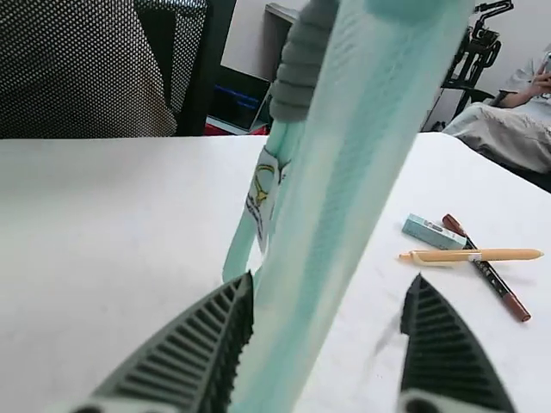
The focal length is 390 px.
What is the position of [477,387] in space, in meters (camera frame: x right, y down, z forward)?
(0.041, 0.036, 0.076)

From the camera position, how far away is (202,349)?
9.4cm

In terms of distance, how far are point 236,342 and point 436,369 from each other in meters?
0.051

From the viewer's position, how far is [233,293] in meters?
0.114

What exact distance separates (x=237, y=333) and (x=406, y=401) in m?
0.050

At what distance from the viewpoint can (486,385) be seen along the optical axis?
7.7cm

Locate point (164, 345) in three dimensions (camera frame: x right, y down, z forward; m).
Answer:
(-0.024, 0.033, 0.091)

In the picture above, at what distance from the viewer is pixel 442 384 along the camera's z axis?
3.10 inches

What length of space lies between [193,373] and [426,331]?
0.185 ft

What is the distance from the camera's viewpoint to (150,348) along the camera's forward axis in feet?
0.292

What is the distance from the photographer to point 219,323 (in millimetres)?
102

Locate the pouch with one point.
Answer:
[345,173]

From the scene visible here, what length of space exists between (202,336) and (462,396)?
0.188 feet

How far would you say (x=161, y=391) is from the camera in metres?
0.083

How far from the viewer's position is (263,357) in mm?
129
